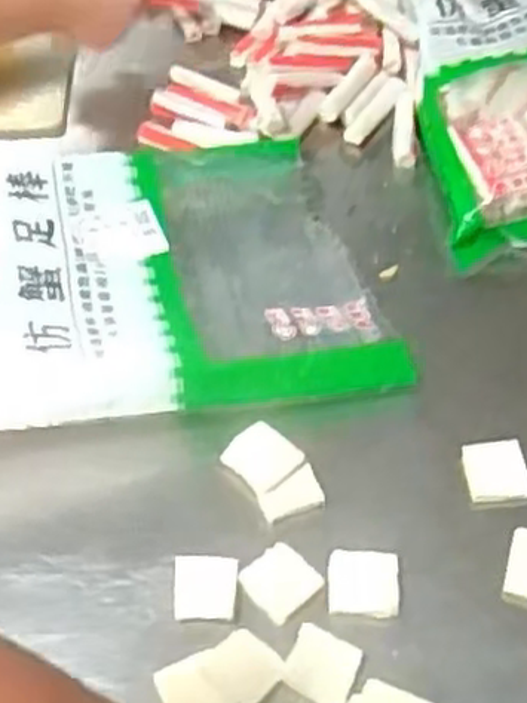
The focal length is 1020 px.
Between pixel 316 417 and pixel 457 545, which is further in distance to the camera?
pixel 316 417

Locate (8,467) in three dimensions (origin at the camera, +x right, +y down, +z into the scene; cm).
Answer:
(-19.3, 8.8, 76.7)

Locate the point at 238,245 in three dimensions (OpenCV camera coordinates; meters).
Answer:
(-0.023, -0.094, 0.907)

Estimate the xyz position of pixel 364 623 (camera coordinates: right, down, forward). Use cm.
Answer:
(6.5, 17.7, 67.3)

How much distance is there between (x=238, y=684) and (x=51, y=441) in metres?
0.239

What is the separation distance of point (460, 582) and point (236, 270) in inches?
13.73

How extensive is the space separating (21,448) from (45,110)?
15.73 inches

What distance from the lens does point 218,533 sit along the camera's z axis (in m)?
0.722

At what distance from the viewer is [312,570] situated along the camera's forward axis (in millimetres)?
694

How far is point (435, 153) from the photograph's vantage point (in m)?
0.926

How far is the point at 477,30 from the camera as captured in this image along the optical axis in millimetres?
967

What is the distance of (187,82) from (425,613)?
0.588m

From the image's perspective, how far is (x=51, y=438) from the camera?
77.4 cm

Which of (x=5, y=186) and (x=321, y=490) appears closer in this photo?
(x=321, y=490)

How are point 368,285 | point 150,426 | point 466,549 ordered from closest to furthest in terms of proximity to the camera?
point 466,549 < point 150,426 < point 368,285

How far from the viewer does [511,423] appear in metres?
0.758

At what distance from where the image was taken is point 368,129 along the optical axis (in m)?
0.978

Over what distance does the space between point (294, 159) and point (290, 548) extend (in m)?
0.385

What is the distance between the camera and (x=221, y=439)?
76.5 cm

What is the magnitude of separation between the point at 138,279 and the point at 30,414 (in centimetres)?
15.1

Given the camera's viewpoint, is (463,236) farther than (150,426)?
Yes

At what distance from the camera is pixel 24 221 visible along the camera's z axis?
0.799m

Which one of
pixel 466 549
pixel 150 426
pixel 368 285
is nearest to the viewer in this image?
pixel 466 549
